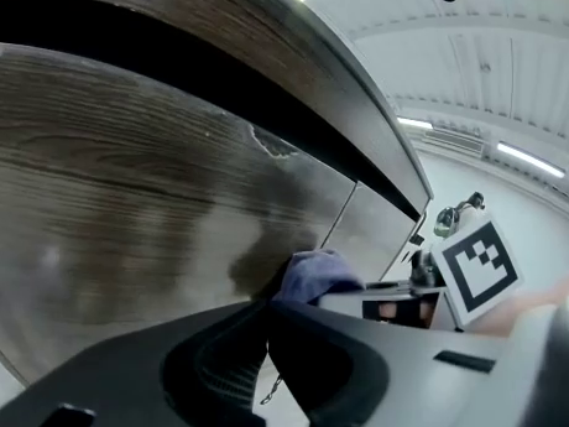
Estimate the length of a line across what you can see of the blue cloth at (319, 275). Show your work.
True size ~ 4.5 cm
Edge pixels: (319, 250), (319, 296)
Size in the image = 296 - 250 = 46 px
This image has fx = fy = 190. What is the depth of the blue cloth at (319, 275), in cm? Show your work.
Depth = focal length * true size / size in the image = 190 * 4.5 / 46 = 18.6 cm
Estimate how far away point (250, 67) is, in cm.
9.6
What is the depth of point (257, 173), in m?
0.14
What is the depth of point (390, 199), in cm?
27.1
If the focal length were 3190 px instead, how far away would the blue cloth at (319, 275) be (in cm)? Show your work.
Depth = focal length * true size / size in the image = 3190 * 4.5 / 46 = 312.1 cm
